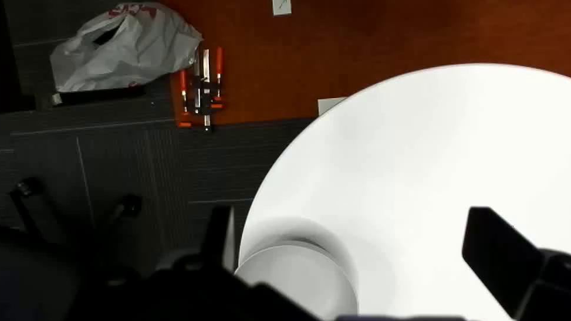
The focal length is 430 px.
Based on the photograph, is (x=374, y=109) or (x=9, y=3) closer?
(x=374, y=109)

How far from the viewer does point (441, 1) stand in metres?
1.18

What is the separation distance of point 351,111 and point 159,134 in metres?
0.95

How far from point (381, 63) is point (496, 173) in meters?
0.74

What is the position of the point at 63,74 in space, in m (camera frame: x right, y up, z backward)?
(-0.593, 0.231, -1.135)

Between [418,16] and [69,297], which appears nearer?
[69,297]

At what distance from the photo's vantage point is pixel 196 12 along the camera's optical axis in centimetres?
127.2

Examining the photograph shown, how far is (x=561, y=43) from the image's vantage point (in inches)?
45.74

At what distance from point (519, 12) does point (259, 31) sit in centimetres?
69.0

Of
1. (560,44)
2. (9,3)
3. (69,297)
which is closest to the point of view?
(69,297)

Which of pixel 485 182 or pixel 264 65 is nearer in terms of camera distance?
pixel 485 182

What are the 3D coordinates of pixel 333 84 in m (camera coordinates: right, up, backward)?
(0.136, 0.218, -1.257)

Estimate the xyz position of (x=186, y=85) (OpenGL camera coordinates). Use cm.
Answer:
(-30.2, 22.8, -130.3)

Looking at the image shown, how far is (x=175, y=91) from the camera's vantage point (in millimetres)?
1320

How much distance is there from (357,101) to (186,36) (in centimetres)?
81.3

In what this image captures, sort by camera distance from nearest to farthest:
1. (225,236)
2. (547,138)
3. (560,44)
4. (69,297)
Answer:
1. (225,236)
2. (547,138)
3. (69,297)
4. (560,44)

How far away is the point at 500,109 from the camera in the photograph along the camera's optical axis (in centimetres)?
53.3

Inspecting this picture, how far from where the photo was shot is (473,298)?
582 millimetres

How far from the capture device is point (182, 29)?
1218 mm

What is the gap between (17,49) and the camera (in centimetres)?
138.1

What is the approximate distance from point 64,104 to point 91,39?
21.0 cm

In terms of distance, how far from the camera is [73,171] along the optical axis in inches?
56.54

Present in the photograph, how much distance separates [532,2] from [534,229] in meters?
0.84
